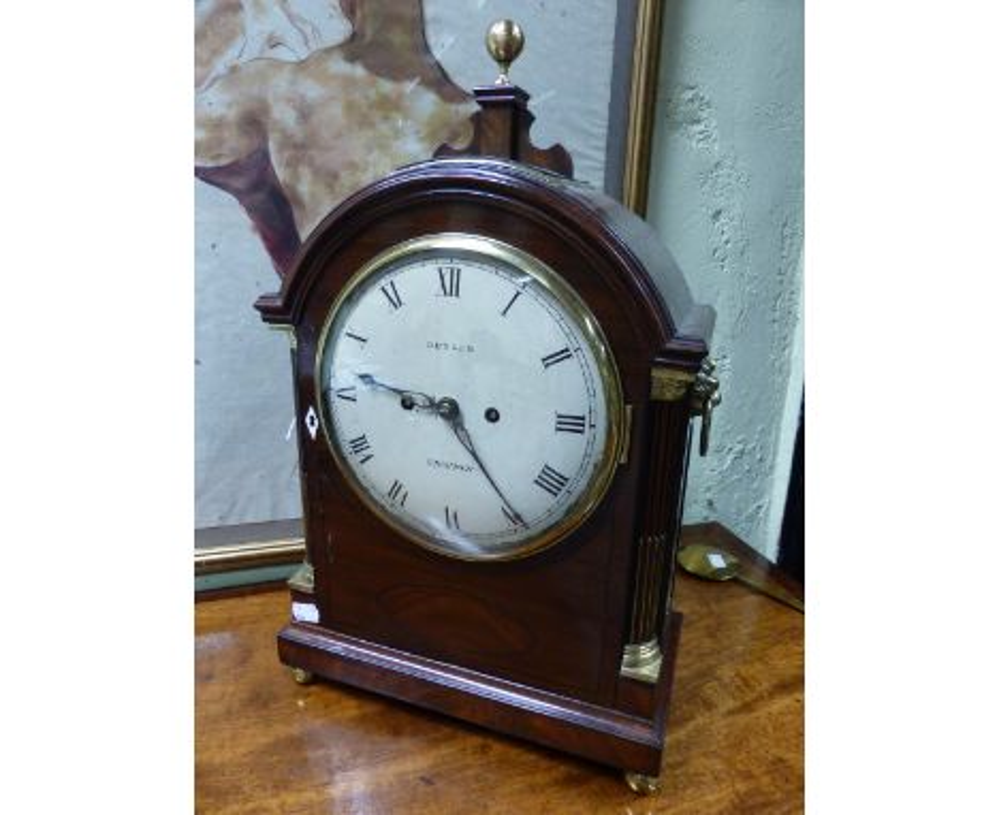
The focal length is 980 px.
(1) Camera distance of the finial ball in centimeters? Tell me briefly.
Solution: Around 59.6 cm.
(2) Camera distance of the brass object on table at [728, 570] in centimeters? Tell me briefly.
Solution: Around 86.1 cm.
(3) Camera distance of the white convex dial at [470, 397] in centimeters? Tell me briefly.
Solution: Around 58.4 cm.
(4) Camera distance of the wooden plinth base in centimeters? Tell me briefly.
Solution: Around 62.5 cm.
